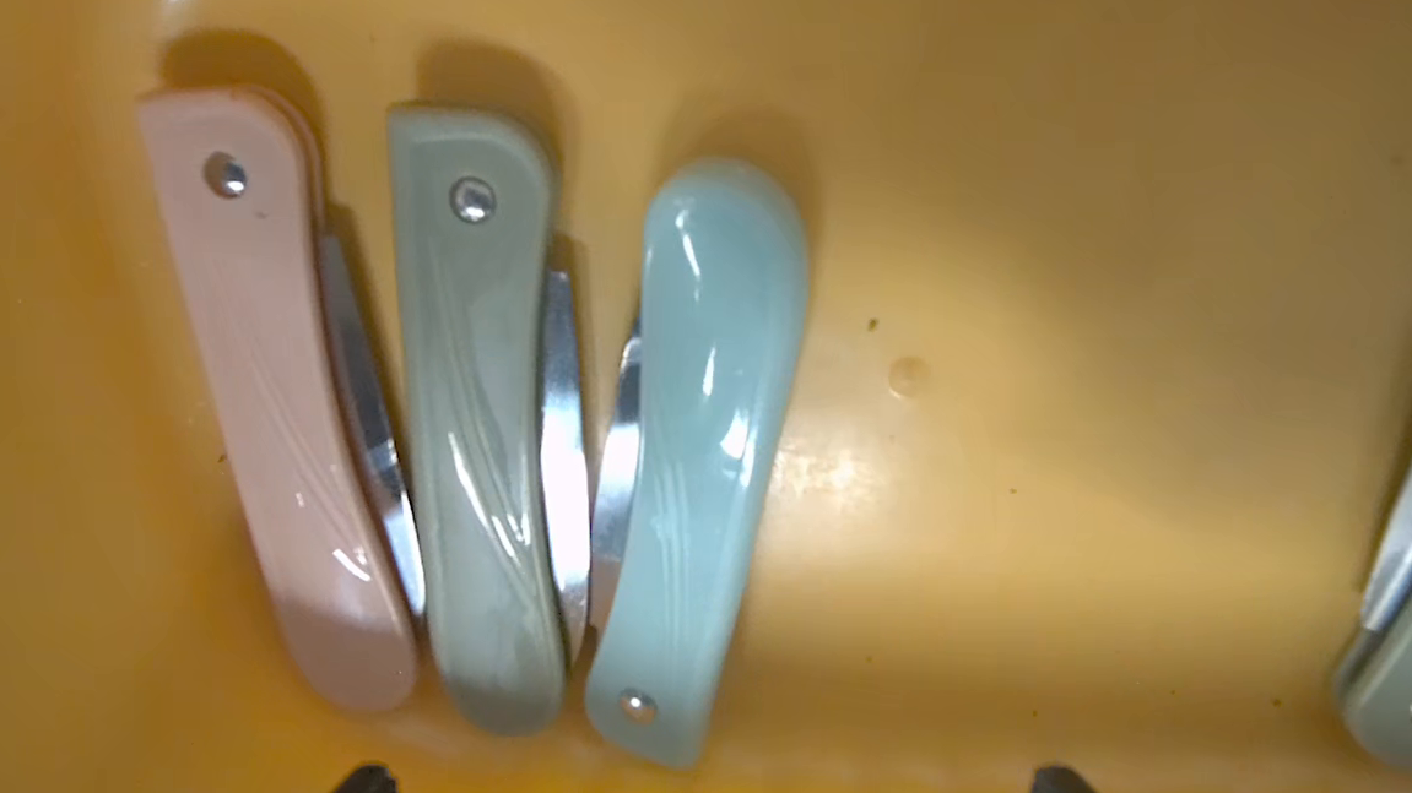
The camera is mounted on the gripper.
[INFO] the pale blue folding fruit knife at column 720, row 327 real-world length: 0.099 meters
